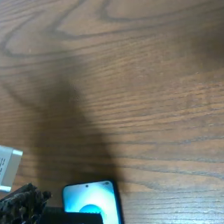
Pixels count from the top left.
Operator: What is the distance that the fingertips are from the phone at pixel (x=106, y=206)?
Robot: Around 20.6 cm to the phone at pixel (x=106, y=206).
